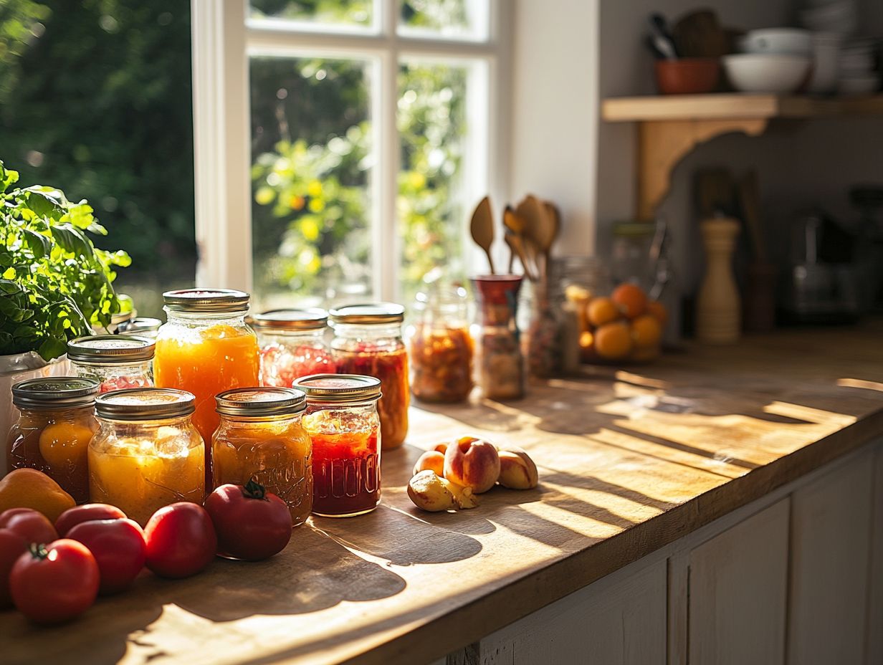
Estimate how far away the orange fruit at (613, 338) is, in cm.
212.5
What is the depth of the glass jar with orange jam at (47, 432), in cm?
113.0
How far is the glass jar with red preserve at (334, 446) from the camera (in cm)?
121.5
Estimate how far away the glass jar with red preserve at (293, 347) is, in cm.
144.3
